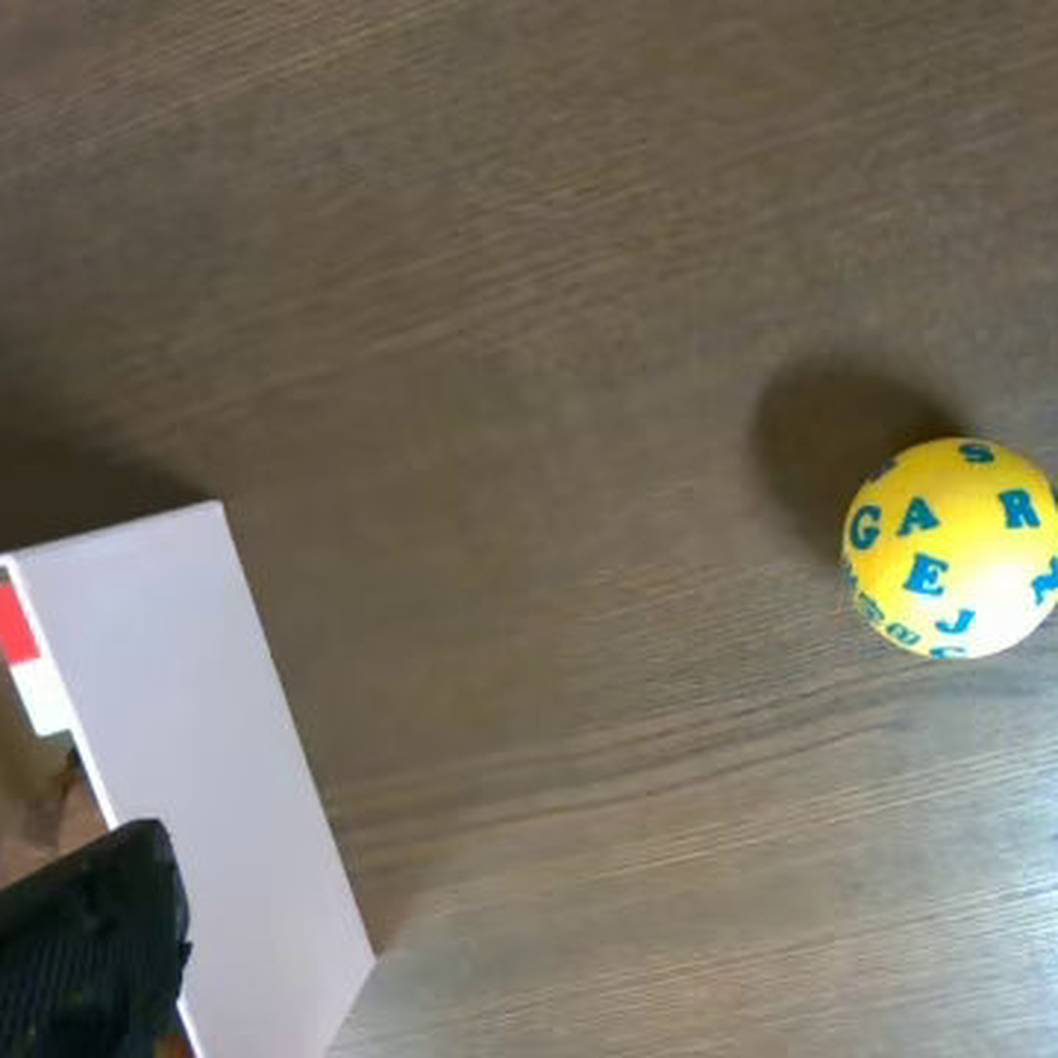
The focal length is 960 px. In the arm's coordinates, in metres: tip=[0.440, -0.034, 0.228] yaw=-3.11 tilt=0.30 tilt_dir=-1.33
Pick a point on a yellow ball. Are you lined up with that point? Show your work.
Yellow ball: at (956, 527)
Where the gripper would land: (685, 535)
Error right in the image ≈ 0.074 m
Error up in the image ≈ 0.012 m
Image right, in the arm's axes = (cos(yaw), sin(yaw)) = (cos(-3.11), sin(-3.11)) = (-1.000, -0.032)
Image up, in the arm's axes = (-sin(yaw), cos(yaw)) = (0.032, -1.000)
Move = error right × image right + error up × image up = 0.074 × (-1.000, -0.032) + 0.012 × (0.032, -1.000) = (-0.074, -0.014) m
Goal = tip + move = (0.440, -0.034) + (-0.074, -0.014) = (0.366, -0.048) m
Length of the move = √((-0.074)² + (-0.014)²) = 0.075 m
Lined up (within 0.02 m)? 0.075 ≥ 0.02, so no
